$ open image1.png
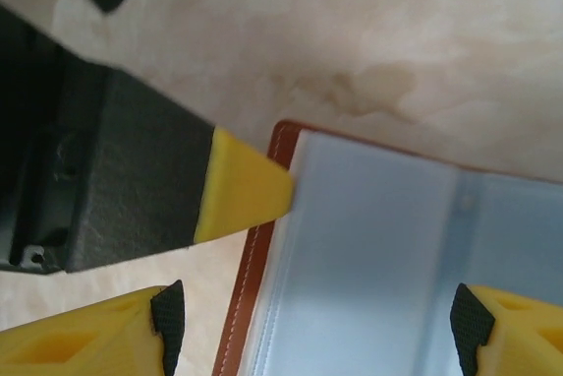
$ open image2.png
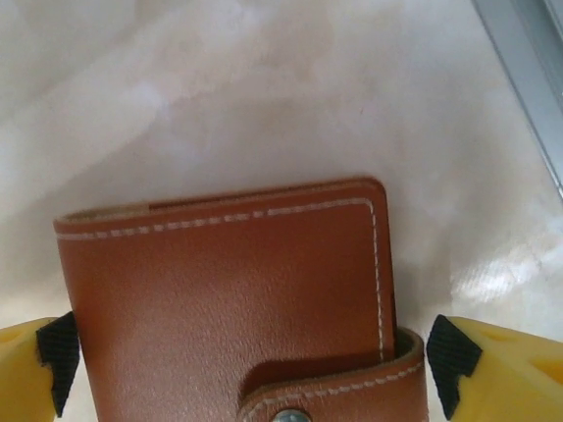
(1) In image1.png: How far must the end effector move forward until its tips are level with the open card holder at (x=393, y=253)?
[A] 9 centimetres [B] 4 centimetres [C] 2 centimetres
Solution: B
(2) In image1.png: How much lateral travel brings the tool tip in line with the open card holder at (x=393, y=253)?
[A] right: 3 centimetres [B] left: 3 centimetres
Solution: A
